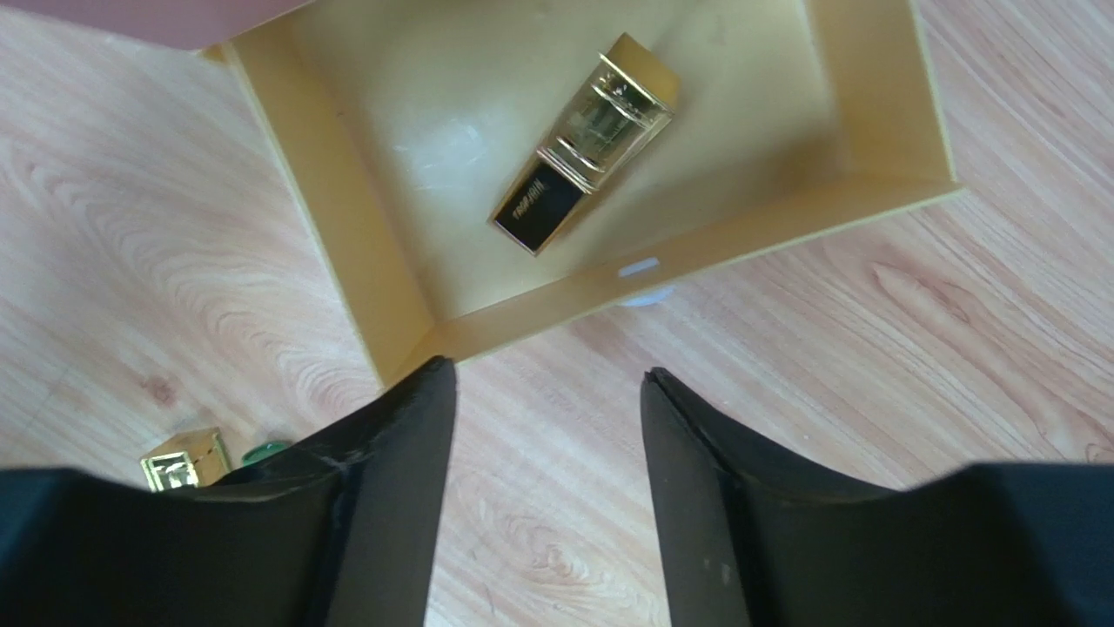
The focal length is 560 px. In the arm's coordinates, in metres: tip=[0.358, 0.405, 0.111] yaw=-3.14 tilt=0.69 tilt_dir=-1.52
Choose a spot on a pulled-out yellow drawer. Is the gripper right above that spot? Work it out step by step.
Pulled-out yellow drawer: pixel (340, 222)
Spot straight below the gripper: (558, 311)
Offset right in the image ≈ -0.071 m
Offset up in the image ≈ 0.039 m
Image right, in the arm's axes = (cos(yaw), sin(yaw)) = (cos(-3.14), sin(-3.14)) = (-1.000, -0.002)
Image up, in the arm's axes = (-sin(yaw), cos(yaw)) = (0.002, -1.000)
Move = offset right × image right + offset up × image up = -0.071 × (-1.000, -0.002) + 0.039 × (0.002, -1.000) = (0.071, -0.039) m
Target = tip + move = (0.358, 0.405) + (0.071, -0.039) = (0.429, 0.366) m
Length of the move = √(0.071² + (-0.039)²) = 0.081 m
Lined up (within 0.02 m)? 0.081 ≥ 0.02, so no
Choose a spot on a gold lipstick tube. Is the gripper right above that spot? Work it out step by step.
Gold lipstick tube: pixel (582, 144)
Spot straight below the gripper: (558, 311)
Offset right in the image ≈ 0.010 m
Offset up in the image ≈ 0.065 m
Image right, in the arm's axes = (cos(yaw), sin(yaw)) = (cos(-3.14), sin(-3.14)) = (-1.000, -0.002)
Image up, in the arm's axes = (-sin(yaw), cos(yaw)) = (0.002, -1.000)
Move = offset right × image right + offset up × image up = 0.010 × (-1.000, -0.002) + 0.065 × (0.002, -1.000) = (-0.010, -0.065) m
Target = tip + move = (0.358, 0.405) + (-0.010, -0.065) = (0.348, 0.340) m
Length of the move = √((-0.010)² + (-0.065)²) = 0.066 m
Lined up (within 0.02 m)? 0.066 ≥ 0.02, so no
